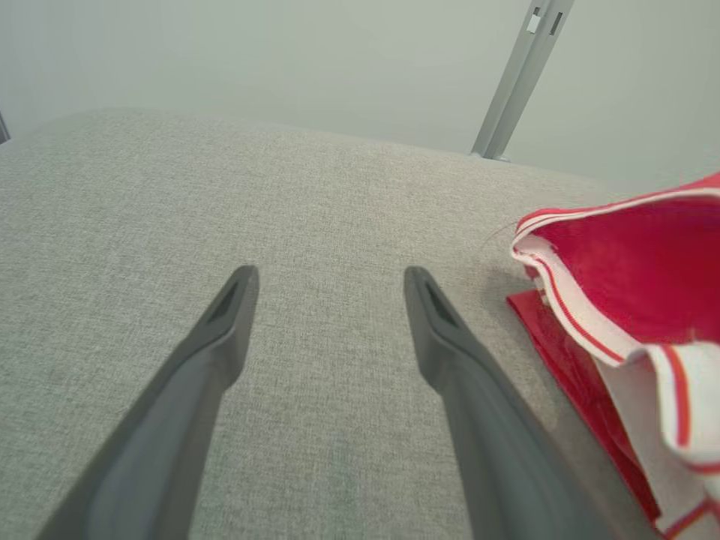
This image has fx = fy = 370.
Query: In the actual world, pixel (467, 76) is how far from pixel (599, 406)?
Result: 23.2 inches
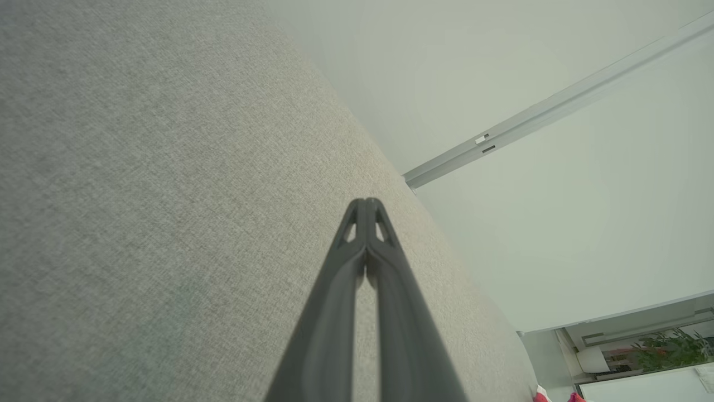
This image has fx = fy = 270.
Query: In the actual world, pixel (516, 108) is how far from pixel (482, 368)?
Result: 20.5 inches
